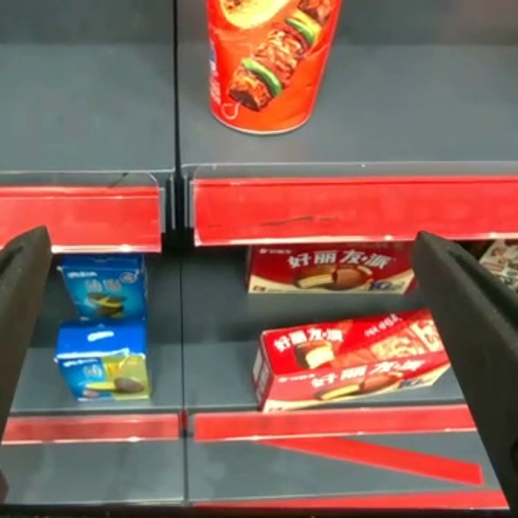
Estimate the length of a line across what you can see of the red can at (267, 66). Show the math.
True size ≈ 7.1 cm
Endpoints: (210, 66), (324, 66)
Apparent size = 324 − 210 = 114 px
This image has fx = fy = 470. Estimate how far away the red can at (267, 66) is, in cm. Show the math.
Distance from the camera = focal length × true size / apparent size = 470 × 7.1 / 114 = 29.3 cm
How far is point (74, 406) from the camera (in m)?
0.606
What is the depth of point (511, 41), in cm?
37.6
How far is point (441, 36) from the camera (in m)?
0.377
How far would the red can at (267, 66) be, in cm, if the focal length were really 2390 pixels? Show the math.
Distance from the camera = focal length × true size / apparent size = 2390 × 7.1 / 114 = 148.9 cm
